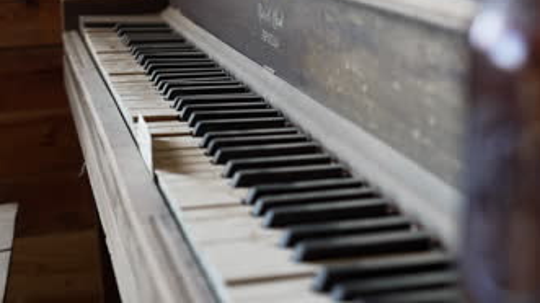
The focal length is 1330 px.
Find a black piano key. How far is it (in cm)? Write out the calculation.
Location: (362, 245)
Edge pixels: (294, 251), (433, 240)
Apparent size = sqrt((433 - 294)^2 + (251 - 240)^2) = 139 px
Real size ≈ 8.5 cm
Distance from the camera = focal length * real size / apparent size = 1330 * 8.5 / 139 = 81.3 cm
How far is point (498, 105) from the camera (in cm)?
61.5
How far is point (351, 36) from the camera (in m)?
1.02
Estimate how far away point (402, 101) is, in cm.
92.9
